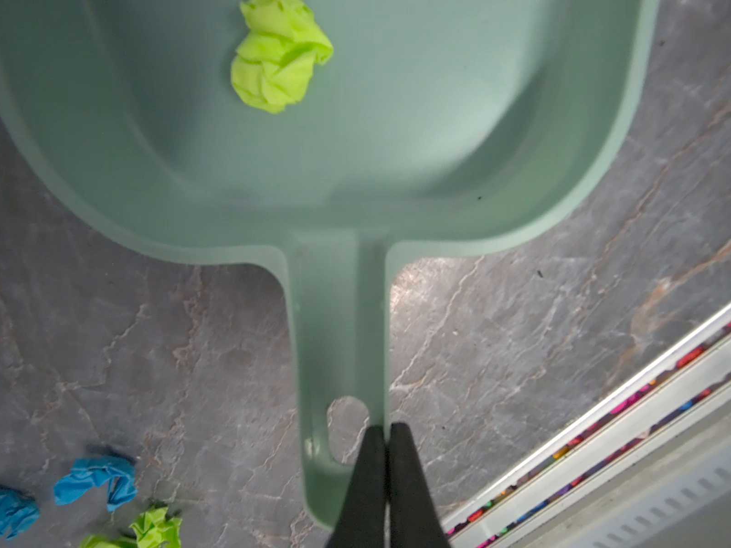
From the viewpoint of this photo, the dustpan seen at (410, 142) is 98 mm away.
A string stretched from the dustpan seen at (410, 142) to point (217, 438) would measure 154 mm.
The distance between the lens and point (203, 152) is 99 mm.
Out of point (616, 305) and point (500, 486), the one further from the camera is point (500, 486).
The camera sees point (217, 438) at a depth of 155 mm.
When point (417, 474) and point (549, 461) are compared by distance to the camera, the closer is point (417, 474).
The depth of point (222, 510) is 180 mm.
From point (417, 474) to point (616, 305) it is 114 mm.
